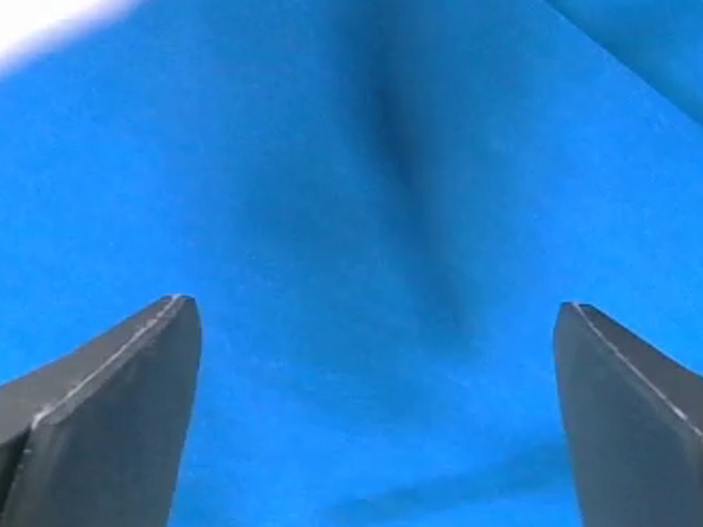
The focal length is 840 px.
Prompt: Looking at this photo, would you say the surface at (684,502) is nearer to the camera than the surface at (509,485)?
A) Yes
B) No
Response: A

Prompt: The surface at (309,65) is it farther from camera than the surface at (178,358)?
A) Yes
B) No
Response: A

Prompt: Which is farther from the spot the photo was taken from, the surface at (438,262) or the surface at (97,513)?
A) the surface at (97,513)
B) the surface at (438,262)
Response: B

